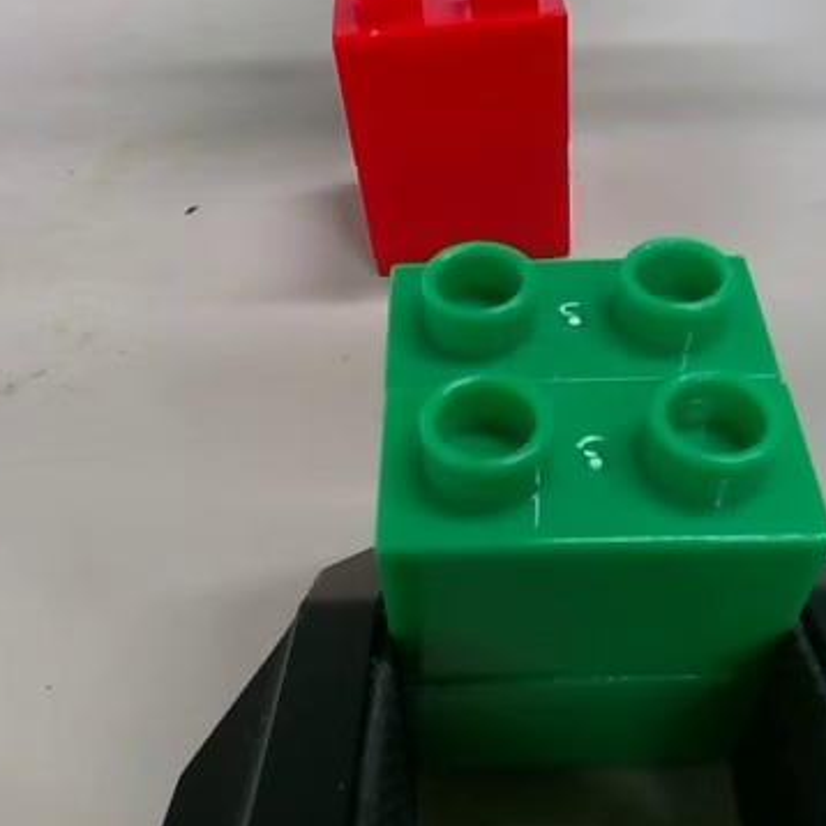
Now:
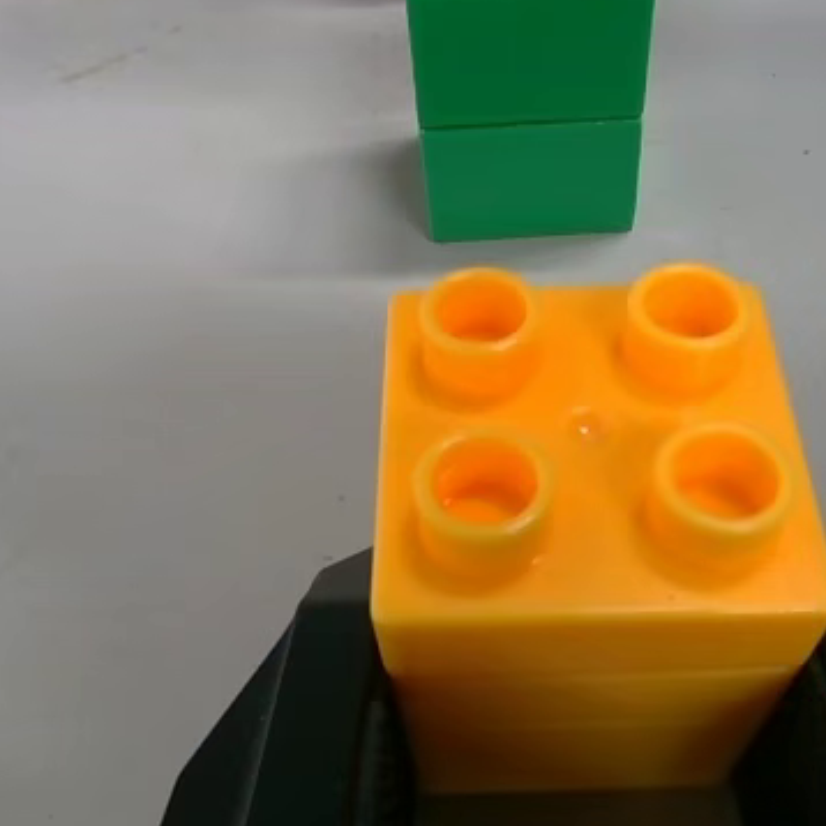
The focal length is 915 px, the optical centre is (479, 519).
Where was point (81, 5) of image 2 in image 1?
[60, 228]
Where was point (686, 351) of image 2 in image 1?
moved
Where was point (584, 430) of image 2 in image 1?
moved
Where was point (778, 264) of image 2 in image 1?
out of view
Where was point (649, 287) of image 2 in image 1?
moved
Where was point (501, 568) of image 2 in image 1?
moved
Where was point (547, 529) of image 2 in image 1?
moved
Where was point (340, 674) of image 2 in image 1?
on the gripper
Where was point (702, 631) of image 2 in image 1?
moved
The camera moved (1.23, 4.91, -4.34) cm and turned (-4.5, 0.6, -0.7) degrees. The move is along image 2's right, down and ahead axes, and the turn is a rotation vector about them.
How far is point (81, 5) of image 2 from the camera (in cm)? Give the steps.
Same point in image 1: (60, 228)
Lens distortion: too large to triangulate
Estimated depth ≈ 20.2 cm
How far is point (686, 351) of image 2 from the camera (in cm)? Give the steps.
Same point in image 1: it moved, so can't triangulate
Estimated depth ≈ 7.1 cm
